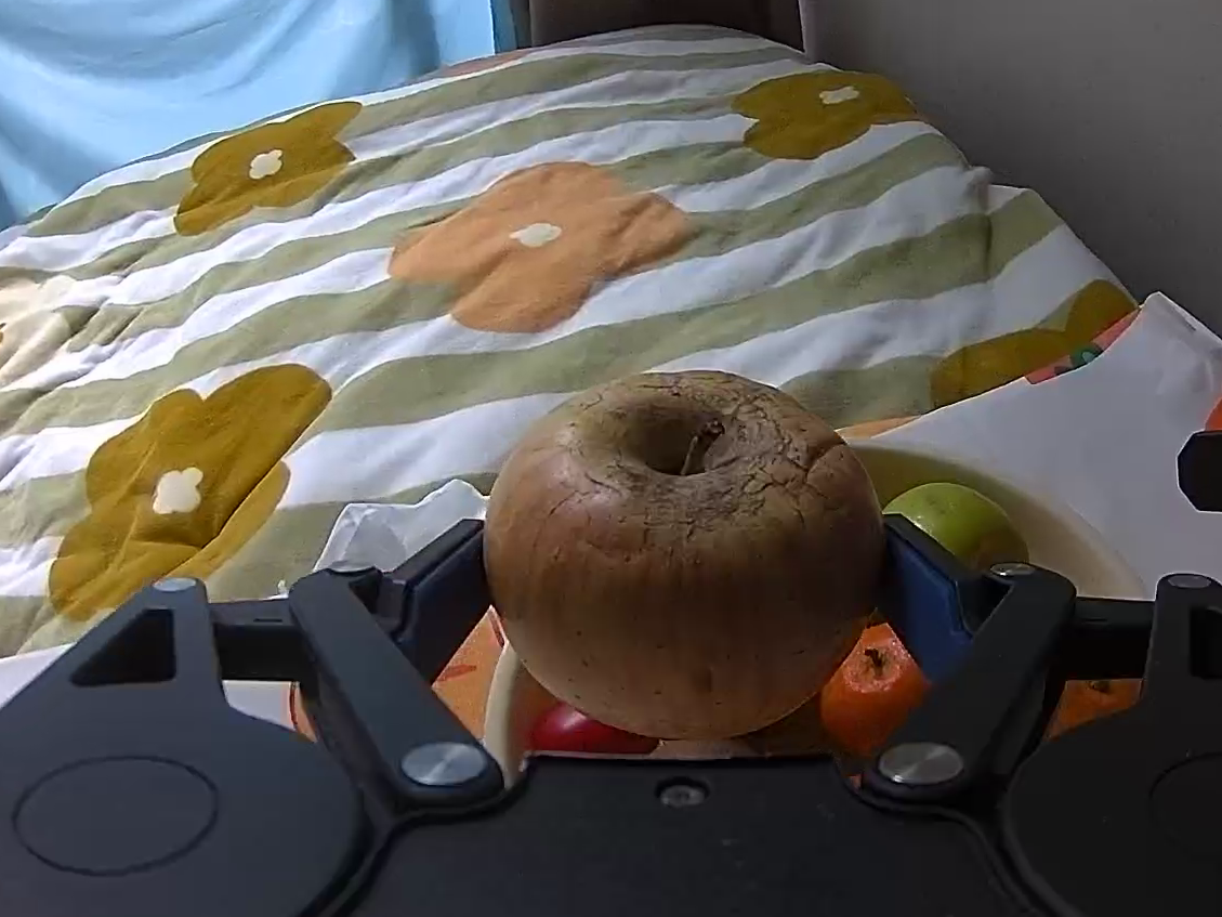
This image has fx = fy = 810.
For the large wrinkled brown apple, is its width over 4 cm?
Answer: yes
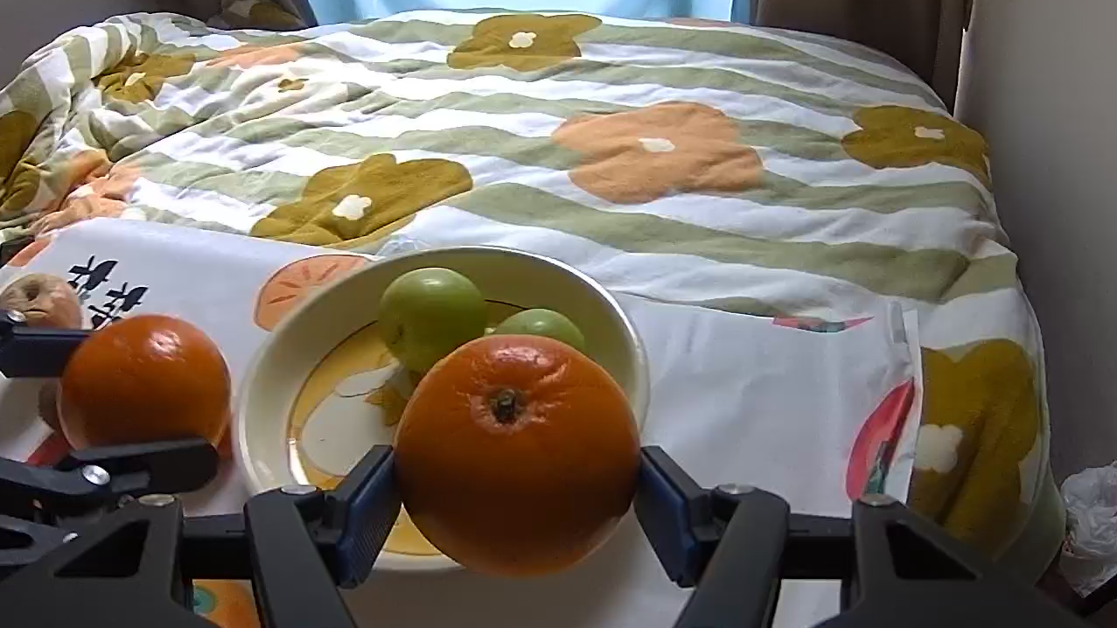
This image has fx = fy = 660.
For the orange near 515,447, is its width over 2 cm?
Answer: yes
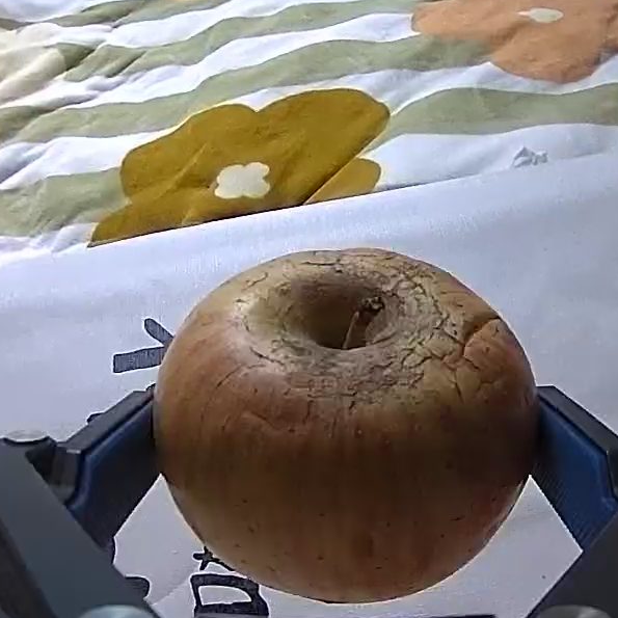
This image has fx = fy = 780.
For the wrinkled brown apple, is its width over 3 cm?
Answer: yes
